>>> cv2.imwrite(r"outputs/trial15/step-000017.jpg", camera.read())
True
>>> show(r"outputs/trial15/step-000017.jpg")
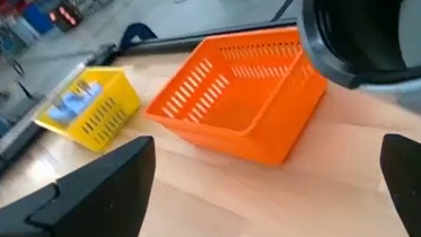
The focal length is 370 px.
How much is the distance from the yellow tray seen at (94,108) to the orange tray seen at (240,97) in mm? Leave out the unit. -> 201
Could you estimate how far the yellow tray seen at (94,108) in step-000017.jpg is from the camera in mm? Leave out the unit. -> 471
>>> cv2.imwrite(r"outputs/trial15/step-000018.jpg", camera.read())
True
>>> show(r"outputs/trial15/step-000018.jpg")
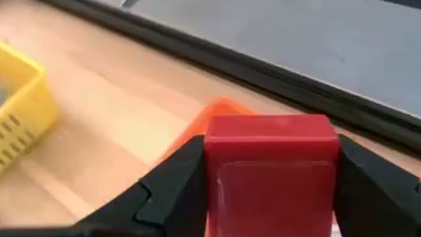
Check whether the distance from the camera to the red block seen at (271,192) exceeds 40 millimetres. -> yep
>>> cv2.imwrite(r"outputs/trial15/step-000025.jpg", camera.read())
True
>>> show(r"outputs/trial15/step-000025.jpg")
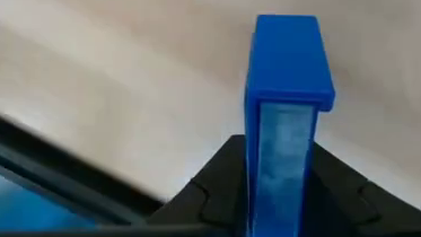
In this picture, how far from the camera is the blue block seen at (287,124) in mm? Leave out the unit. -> 72
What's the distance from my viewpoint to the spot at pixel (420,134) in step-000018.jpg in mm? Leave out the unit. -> 245
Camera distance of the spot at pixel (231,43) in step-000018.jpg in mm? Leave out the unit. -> 1576
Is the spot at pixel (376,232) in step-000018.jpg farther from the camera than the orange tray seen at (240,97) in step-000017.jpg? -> nope
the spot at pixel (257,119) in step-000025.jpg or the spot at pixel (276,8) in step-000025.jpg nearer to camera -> spot at pixel (257,119) in step-000025.jpg
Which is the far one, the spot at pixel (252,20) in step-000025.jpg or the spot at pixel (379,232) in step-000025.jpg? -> spot at pixel (252,20) in step-000025.jpg
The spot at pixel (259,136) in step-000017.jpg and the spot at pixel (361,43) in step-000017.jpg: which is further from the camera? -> spot at pixel (259,136) in step-000017.jpg
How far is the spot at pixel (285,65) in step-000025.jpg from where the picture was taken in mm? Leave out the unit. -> 77
